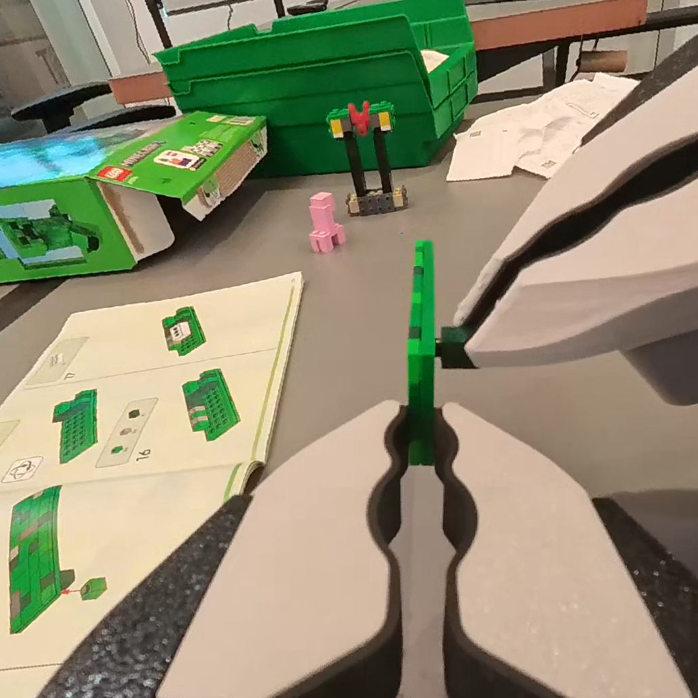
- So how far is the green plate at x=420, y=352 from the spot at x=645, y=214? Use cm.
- 5.3 cm
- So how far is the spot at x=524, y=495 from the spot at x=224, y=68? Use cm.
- 63.4 cm
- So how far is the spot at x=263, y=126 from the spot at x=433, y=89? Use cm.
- 18.0 cm
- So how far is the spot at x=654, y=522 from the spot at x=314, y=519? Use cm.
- 15.4 cm
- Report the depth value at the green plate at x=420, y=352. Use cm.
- 12.4 cm
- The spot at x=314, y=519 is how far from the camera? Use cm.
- 8.8 cm
